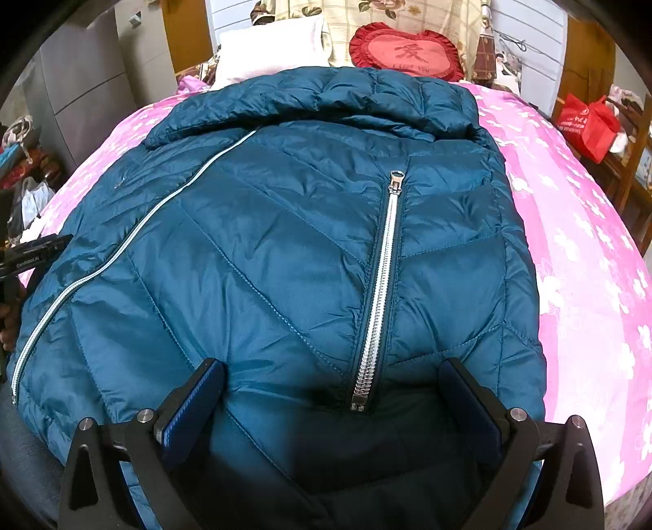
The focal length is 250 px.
### Need depth of the spot at pixel x=234, y=109 from the camera. Measure in metres.
approximately 0.231 m

### Is the spot at pixel x=265, y=342 farther from the camera than the spot at pixel x=487, y=243?
nope

### Say the depth of the spot at pixel x=326, y=489. Measure in metres.
approximately 0.074 m

### What's the camera depth reading for the spot at pixel x=382, y=116? Measure in metres.
approximately 0.213 m

### what is distance of the spot at pixel x=404, y=282 to the camera
Measure in metres.
approximately 0.121 m

